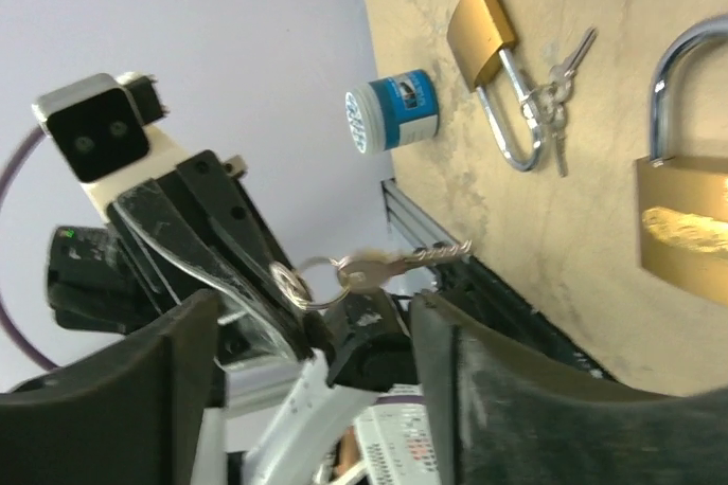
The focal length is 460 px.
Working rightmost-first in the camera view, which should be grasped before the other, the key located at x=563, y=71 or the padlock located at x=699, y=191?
the padlock
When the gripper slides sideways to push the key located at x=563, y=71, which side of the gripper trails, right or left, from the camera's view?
left
